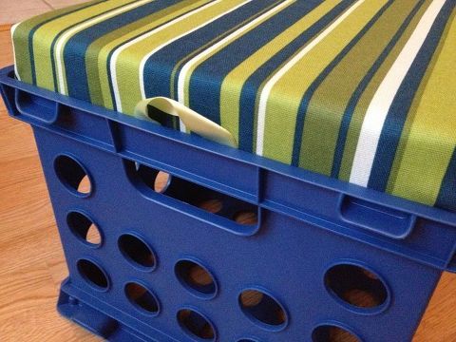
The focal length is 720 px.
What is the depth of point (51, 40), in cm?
33.4
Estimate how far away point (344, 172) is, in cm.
29.3
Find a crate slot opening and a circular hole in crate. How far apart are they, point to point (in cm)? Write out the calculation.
Crate slot opening: pixel (192, 194), depth ≈ 48.4 cm
Circular hole in crate: pixel (356, 287), depth ≈ 43.3 cm
Difference in the image plane ≈ 11.5 cm
Depth difference = 48.4 - 43.3 = 5.1 cm
Straight-line distance = √(difference in the image plane² + depth difference²) = √(11.5² + 5.1²) = 12.6 cm
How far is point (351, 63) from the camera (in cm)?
31.1
